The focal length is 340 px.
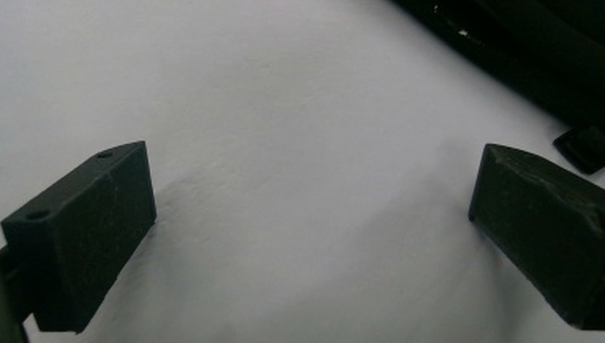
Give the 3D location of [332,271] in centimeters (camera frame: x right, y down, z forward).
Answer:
(0.8, 2.7, 9.5)

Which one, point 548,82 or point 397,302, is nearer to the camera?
point 397,302

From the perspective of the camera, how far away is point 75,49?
12.2cm

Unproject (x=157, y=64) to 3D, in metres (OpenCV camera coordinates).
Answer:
(-0.053, -0.039, 0.121)

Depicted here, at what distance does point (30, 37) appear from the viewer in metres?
0.12

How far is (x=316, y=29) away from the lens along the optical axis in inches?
5.13

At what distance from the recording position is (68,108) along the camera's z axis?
112mm

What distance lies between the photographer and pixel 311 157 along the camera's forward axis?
0.11 meters

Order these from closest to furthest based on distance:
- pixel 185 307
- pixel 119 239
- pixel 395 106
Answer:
pixel 119 239
pixel 185 307
pixel 395 106

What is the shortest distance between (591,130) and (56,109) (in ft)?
0.58

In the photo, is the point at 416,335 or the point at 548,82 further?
the point at 548,82

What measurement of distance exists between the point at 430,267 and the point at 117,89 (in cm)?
11.6

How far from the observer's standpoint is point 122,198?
6.5cm

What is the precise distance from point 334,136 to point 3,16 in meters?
0.14

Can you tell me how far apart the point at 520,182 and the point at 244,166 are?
72 millimetres

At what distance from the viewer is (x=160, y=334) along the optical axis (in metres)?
0.09

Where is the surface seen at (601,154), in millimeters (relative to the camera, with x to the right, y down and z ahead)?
(93, -6, 110)

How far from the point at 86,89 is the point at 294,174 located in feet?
0.26

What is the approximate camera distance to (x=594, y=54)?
11.4 cm

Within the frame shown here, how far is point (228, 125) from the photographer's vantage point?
0.367 feet

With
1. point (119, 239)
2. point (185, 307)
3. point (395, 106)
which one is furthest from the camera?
point (395, 106)

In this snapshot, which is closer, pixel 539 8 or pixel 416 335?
pixel 416 335

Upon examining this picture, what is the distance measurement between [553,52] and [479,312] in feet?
0.29
